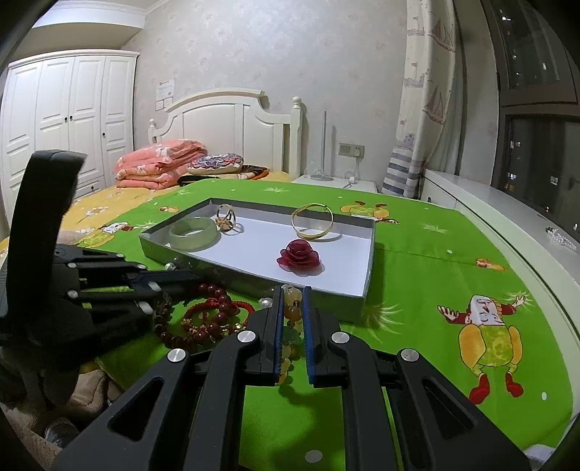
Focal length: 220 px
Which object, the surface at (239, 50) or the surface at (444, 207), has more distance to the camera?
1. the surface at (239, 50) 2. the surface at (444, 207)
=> 1.
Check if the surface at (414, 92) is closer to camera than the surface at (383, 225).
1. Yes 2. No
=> 2.
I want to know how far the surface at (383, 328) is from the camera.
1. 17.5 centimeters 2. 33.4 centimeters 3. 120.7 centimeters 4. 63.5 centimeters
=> 1.
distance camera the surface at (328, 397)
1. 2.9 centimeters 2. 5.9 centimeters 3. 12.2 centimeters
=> 3.
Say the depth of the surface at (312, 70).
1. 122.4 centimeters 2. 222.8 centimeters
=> 1.
